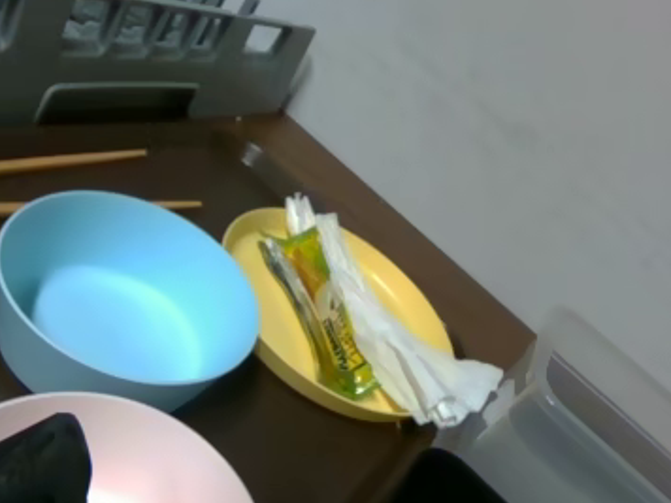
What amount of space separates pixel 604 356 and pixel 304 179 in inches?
12.27

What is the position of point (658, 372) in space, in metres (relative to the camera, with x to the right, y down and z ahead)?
(0.316, 0.118, 0.573)

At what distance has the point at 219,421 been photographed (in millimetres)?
311

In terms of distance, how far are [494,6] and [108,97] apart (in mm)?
356

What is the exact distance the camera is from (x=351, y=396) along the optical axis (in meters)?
0.373

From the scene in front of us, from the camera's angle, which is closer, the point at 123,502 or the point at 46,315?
the point at 123,502

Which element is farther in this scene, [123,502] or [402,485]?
[402,485]

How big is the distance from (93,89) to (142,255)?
151 millimetres

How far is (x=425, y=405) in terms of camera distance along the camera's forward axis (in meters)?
0.373

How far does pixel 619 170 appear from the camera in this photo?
21.62 inches

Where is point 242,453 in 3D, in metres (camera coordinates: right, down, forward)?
(-0.045, 0.099, 0.303)

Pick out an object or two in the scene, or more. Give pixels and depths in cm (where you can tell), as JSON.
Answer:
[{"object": "blue bowl", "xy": [119, 296], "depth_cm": 33.5}, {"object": "green-and-yellow wrapper", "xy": [315, 315], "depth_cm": 40.7}, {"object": "clear tub", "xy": [594, 460]}, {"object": "white napkin", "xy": [406, 360], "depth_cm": 39.1}, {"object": "white bowl", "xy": [163, 479], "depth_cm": 24.4}, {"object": "yellow plate", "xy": [415, 311]}]

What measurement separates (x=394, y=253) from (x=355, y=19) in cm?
24.9

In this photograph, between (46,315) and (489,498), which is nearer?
(46,315)

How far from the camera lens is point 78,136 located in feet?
1.389

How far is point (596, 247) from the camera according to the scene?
574 mm

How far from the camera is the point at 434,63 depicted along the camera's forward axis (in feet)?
1.979

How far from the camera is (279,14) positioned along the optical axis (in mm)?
665
